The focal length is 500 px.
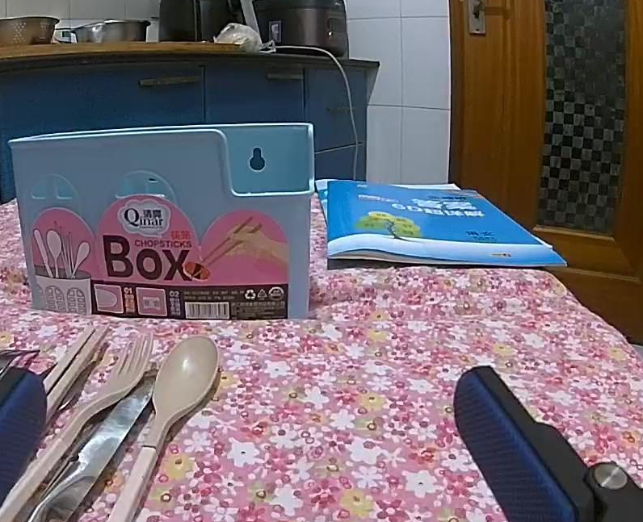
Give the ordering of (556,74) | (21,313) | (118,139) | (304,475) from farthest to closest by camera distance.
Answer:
(556,74) > (21,313) > (118,139) > (304,475)

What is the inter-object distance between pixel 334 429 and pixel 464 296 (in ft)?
0.583

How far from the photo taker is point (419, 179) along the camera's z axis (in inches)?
63.79

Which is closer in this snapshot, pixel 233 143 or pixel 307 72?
pixel 233 143

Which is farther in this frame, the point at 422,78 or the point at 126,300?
the point at 422,78

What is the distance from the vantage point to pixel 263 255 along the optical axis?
281 mm

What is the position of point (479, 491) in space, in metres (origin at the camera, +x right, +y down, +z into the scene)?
(0.060, 0.084, 0.162)

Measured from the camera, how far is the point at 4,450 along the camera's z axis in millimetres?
74

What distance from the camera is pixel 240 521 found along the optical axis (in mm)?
149

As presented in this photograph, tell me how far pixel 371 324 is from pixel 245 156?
13.7cm

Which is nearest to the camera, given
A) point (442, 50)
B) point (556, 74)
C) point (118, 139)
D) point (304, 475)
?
point (304, 475)

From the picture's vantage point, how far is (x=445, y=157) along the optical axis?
5.116 feet

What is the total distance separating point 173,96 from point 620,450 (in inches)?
36.70

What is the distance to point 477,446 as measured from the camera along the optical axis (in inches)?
3.92

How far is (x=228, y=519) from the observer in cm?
14.9

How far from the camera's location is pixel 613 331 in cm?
26.6

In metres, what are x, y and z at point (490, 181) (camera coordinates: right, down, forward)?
(0.503, -0.226, 1.391)

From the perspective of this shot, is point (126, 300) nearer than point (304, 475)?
No

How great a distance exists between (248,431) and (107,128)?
0.748m

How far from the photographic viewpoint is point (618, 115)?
1.190m

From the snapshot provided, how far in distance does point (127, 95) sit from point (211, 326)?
2.259ft

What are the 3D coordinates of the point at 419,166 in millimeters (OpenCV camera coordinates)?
(331, -308, 1610)

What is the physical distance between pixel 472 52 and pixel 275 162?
1191 mm
